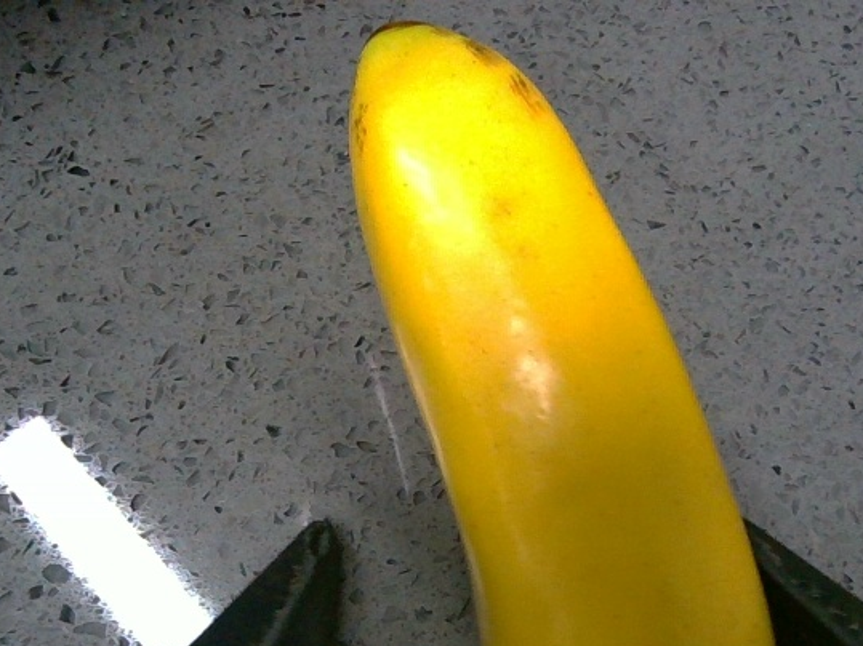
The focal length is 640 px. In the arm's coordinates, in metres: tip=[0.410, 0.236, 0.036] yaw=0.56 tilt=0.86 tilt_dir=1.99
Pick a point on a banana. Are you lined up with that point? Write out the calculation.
Banana: at (527, 320)
Spot straight below the gripper: (497, 534)
Error right in the picture ~ -0.004 m
Error up in the picture ~ 0.022 m
Picture right, in the arm's axes = (cos(yaw), sin(yaw)) = (cos(0.56), sin(0.56)) = (0.847, 0.531)
Picture up, in the arm's axes = (-sin(yaw), cos(yaw)) = (-0.531, 0.847)
Move = error right * picture right + error up * picture up = -0.004 * (0.847, 0.531) + 0.022 * (-0.531, 0.847) = (-0.015, 0.017) m
New position = tip + move = (0.410, 0.236) + (-0.015, 0.017) = (0.395, 0.253) m
Length of the move = sqrt((-0.015)**2 + 0.017**2) = 0.023 m
Lined up (within 0.02 m)? 0.023 >= 0.02, so no
